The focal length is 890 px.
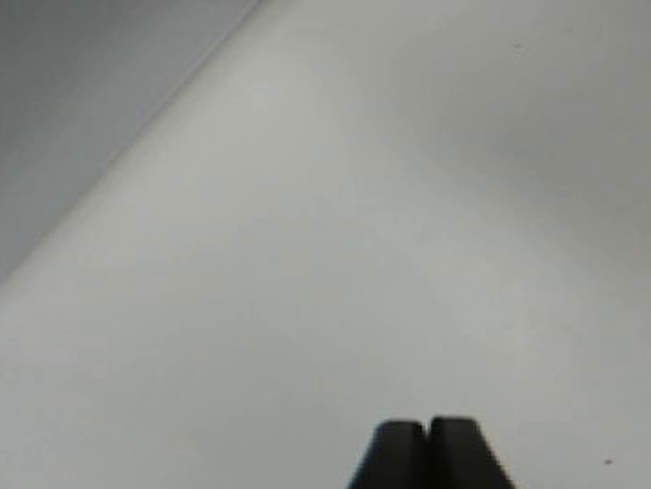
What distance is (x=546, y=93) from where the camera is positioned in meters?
0.299

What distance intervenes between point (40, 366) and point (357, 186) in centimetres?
15.1

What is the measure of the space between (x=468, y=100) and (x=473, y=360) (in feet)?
0.304

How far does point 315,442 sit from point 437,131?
12.6 cm

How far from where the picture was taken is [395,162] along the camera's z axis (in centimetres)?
31.8

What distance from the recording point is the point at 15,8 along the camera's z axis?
21.3 cm

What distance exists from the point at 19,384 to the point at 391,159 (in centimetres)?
18.0

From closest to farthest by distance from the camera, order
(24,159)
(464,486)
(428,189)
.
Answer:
1. (464,486)
2. (24,159)
3. (428,189)

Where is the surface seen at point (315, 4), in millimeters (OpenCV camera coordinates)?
(-3, -84, 319)

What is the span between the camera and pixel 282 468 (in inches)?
13.74

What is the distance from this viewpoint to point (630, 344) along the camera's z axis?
302 millimetres

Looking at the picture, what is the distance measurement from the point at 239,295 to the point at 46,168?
84 mm

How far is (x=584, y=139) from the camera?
297mm

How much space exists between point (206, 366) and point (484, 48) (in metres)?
0.159

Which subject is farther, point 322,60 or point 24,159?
point 322,60

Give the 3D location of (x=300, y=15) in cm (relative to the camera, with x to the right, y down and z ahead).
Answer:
(-0.8, -8.1, 32.1)

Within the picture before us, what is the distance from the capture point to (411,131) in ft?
1.033

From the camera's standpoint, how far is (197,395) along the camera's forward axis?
14.00 inches

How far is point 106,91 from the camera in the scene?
0.927 ft

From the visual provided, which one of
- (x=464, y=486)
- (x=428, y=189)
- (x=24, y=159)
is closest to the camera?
(x=464, y=486)

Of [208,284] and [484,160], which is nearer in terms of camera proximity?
[484,160]

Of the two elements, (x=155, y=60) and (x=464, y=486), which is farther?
(x=155, y=60)

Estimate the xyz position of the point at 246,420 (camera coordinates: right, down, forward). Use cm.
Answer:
(-3.0, 6.8, 35.1)
